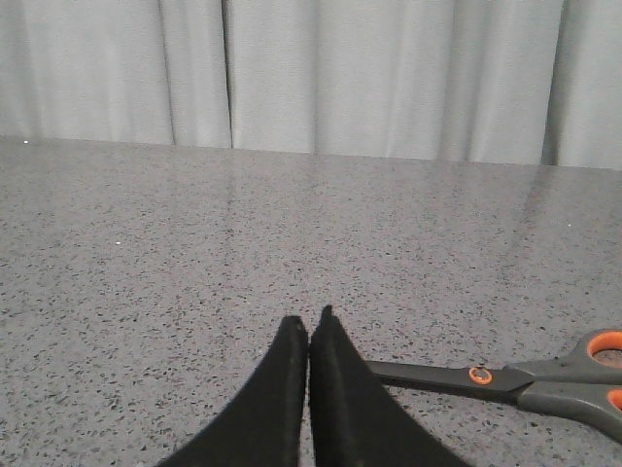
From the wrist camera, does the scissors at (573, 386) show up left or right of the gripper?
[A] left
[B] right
B
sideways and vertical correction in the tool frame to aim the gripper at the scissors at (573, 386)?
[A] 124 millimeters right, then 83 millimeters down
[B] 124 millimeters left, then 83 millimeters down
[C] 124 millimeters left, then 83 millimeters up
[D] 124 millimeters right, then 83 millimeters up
A
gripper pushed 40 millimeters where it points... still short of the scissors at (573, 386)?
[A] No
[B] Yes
B
